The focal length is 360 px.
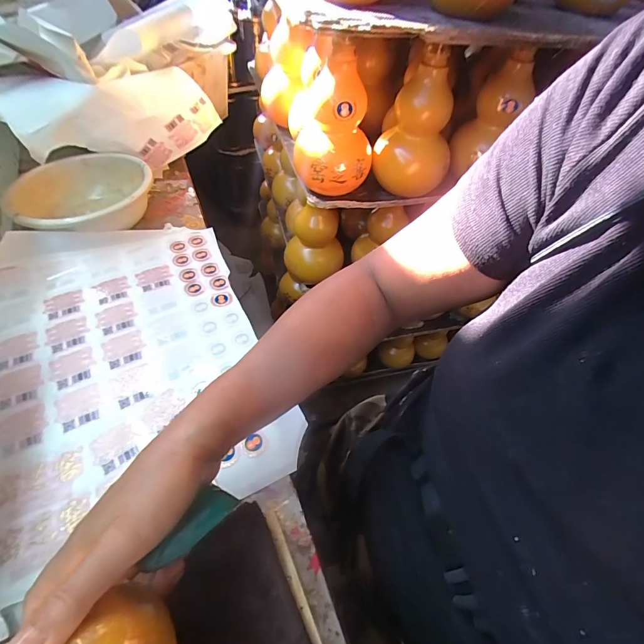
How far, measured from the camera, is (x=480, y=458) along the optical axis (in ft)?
0.71

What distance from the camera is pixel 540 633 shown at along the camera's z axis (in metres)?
0.18

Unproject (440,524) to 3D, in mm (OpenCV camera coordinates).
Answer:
(96, 163, 290)

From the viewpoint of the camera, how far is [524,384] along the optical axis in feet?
0.64

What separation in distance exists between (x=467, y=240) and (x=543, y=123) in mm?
74

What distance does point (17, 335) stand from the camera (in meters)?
0.41

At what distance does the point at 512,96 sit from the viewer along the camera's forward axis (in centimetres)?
44.8

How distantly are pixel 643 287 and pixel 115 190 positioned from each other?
0.69 meters

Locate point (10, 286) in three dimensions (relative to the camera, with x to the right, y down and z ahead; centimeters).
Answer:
(-39.0, -4.4, 45.0)

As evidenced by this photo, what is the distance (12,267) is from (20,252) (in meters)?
0.02

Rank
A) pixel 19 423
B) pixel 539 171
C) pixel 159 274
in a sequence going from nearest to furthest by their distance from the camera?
pixel 539 171
pixel 19 423
pixel 159 274

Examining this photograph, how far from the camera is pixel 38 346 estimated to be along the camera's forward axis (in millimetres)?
406

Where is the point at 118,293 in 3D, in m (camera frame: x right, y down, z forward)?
(-0.260, -0.036, 0.458)

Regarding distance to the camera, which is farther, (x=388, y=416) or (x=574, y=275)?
(x=388, y=416)

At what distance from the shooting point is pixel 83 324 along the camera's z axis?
42.9cm

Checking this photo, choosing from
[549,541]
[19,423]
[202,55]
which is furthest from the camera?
[202,55]

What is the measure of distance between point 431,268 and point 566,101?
124mm

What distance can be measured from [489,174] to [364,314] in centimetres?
14.1

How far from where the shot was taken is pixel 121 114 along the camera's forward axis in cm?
54.5

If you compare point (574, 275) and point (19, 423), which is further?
point (19, 423)

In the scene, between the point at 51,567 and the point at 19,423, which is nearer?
the point at 51,567

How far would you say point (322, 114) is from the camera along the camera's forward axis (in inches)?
16.28

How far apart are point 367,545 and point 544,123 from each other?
390 millimetres
